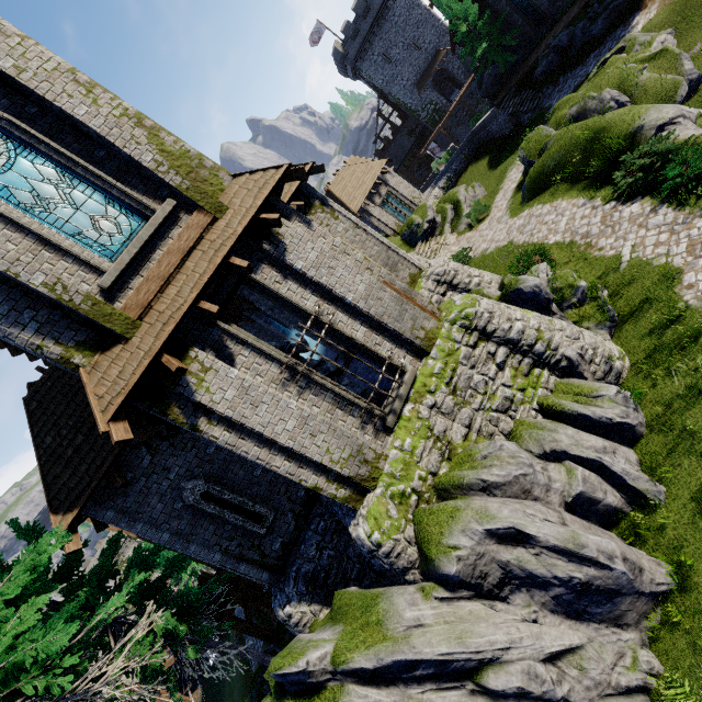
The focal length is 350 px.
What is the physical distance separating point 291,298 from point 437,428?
16.0 feet

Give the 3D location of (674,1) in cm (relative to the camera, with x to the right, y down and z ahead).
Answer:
(1792, -1938, 1947)

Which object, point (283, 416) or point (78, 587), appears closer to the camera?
point (283, 416)

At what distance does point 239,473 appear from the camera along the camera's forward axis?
33.9ft

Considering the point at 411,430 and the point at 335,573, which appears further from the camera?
the point at 335,573

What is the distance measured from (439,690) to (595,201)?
56.2 feet

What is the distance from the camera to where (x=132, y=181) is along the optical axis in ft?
25.6

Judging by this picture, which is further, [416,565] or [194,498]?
[194,498]

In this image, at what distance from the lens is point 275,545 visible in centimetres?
1037

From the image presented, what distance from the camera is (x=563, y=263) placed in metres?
14.2

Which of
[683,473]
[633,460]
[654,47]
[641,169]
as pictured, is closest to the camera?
[683,473]

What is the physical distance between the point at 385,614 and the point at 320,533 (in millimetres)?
3810

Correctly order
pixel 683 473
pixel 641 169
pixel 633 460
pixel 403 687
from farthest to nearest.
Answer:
pixel 641 169
pixel 633 460
pixel 683 473
pixel 403 687

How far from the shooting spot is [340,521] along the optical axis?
35.0ft

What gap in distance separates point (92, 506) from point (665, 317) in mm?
16200

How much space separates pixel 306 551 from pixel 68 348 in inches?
316

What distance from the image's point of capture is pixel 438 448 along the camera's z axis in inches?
346

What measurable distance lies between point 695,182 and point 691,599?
1189cm

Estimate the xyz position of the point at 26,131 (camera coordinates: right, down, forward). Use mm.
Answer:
(-6630, -4499, 7180)

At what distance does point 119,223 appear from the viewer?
7.67 m

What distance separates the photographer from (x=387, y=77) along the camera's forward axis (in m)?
48.4

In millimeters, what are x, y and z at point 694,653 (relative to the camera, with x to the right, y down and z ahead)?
(6135, 5391, 6262)

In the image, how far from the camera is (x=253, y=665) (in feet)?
78.9
